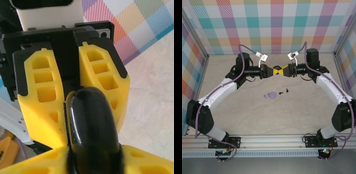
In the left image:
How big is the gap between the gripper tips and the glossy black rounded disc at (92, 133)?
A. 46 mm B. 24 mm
B.
